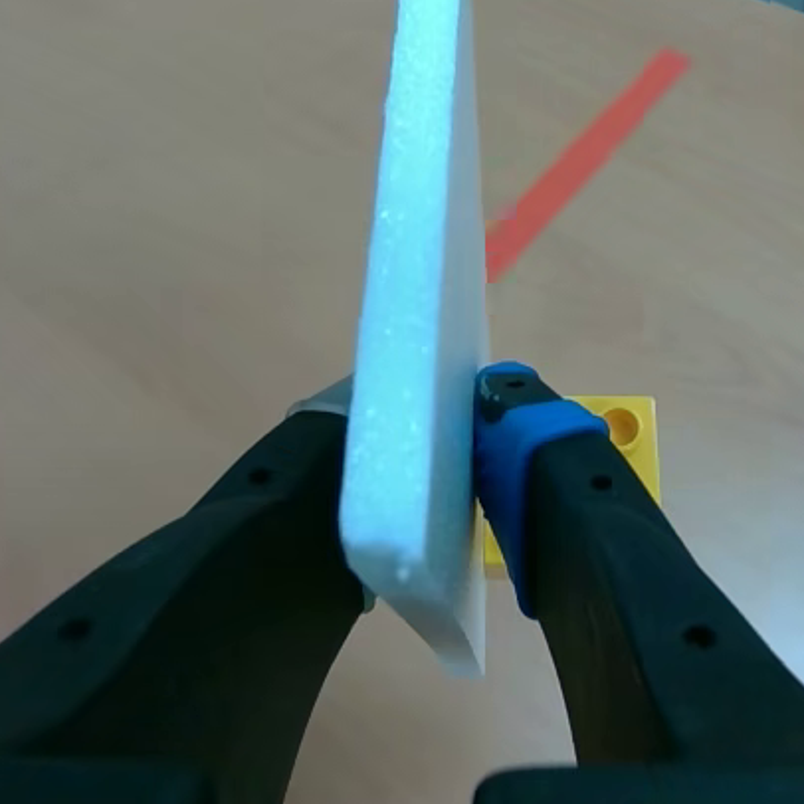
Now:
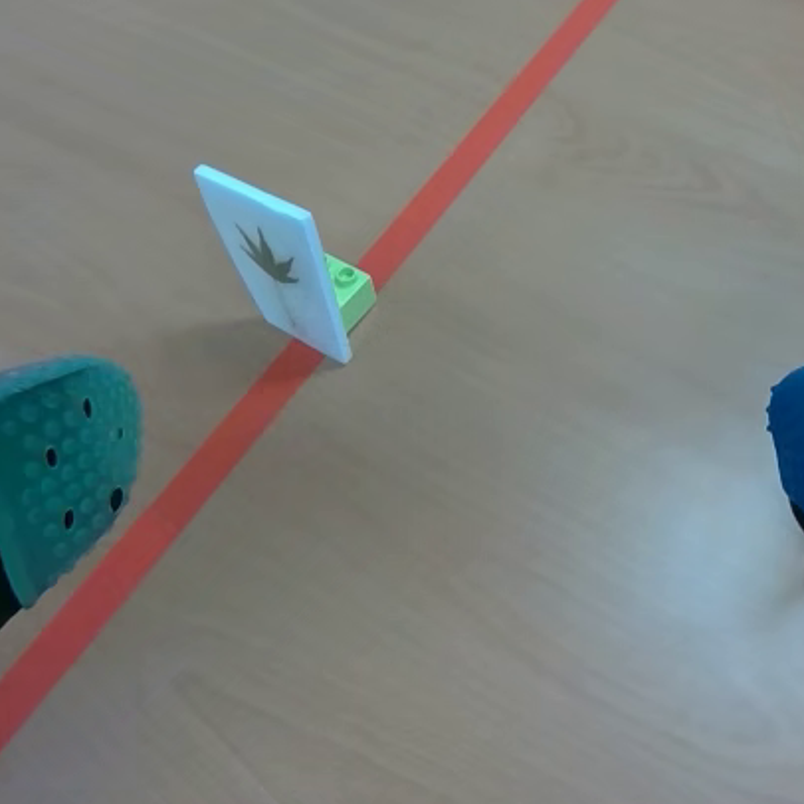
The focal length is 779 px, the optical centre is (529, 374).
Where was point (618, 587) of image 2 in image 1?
out of view
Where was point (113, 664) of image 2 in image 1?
out of view
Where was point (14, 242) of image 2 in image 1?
out of view
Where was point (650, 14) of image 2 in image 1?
[676, 145]
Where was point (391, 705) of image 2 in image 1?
out of view
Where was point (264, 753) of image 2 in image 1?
out of view
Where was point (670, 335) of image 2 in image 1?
hidden
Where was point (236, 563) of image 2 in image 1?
out of view
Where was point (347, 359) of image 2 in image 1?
hidden
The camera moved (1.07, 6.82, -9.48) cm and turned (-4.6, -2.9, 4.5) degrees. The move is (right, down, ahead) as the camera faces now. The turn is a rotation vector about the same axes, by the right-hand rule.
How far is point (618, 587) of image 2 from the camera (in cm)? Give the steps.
Match in image 1: out of view, so can't triangulate
Depth: about 31.3 cm
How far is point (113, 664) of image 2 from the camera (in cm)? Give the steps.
Match in image 1: out of view, so can't triangulate
Depth: about 30.1 cm
